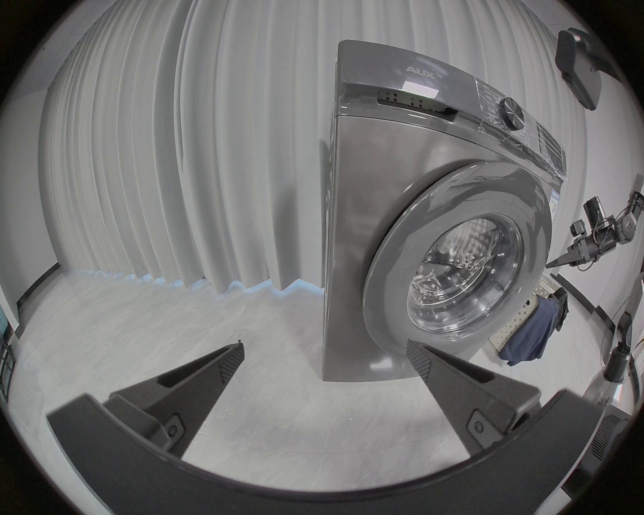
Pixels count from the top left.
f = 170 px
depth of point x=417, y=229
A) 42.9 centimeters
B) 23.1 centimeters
B

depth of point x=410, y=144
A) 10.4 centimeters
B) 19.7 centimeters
B

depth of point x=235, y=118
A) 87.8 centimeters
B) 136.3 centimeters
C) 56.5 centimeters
C

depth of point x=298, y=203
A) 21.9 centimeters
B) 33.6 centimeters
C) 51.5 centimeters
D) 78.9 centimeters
D

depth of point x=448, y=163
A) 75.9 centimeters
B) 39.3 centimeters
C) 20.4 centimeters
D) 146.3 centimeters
C

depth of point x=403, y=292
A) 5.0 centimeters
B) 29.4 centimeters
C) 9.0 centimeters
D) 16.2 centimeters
B

